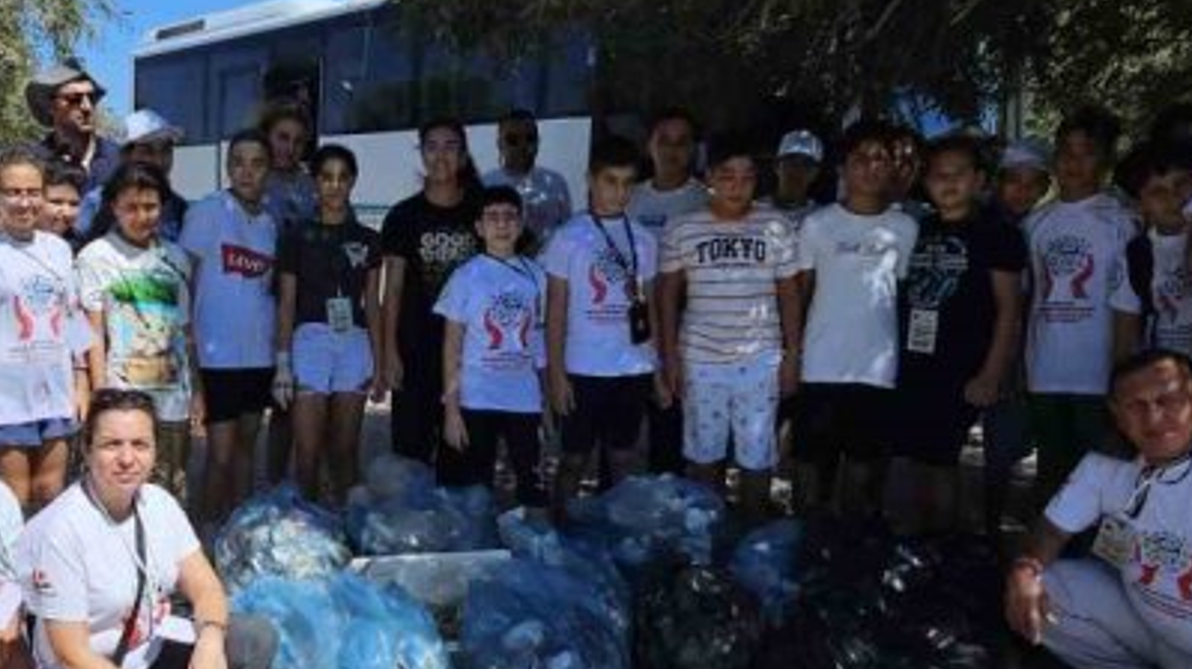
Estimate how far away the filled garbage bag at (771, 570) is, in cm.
430.5
